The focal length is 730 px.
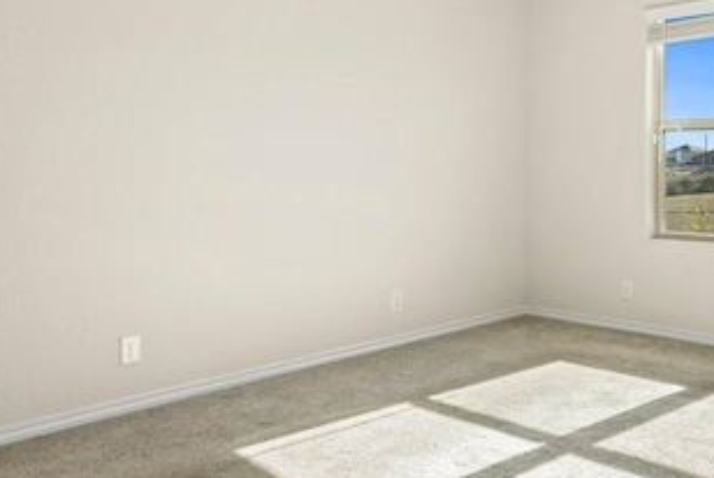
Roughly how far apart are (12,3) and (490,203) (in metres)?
3.10

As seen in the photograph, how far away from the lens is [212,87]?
3785 mm

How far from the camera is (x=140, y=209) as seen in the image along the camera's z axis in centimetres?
363

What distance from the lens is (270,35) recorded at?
156 inches

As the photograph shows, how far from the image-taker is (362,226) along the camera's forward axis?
14.6 feet

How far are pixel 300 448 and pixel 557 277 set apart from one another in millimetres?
2788

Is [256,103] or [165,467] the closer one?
[165,467]

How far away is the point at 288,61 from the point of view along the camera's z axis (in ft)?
13.3

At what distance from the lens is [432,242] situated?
482 centimetres

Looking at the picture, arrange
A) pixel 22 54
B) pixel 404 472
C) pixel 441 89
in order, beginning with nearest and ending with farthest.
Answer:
pixel 404 472, pixel 22 54, pixel 441 89

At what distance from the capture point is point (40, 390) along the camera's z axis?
11.3ft

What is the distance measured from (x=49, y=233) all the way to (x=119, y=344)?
60 cm

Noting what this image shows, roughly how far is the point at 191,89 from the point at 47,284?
108cm

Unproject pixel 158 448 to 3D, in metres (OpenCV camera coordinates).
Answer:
(-0.74, 0.81, 3.15)

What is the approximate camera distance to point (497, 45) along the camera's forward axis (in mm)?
5092

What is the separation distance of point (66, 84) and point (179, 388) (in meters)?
1.50

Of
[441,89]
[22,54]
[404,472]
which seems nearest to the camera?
[404,472]

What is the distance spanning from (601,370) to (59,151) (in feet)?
9.29

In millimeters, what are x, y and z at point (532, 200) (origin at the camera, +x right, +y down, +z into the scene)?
(1326, -286, 5333)

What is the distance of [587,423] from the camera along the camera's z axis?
3081 millimetres

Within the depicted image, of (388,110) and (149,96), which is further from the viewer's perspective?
(388,110)

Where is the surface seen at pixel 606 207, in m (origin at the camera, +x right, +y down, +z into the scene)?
(1.73, -0.21, 4.81)

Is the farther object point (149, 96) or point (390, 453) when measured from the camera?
point (149, 96)
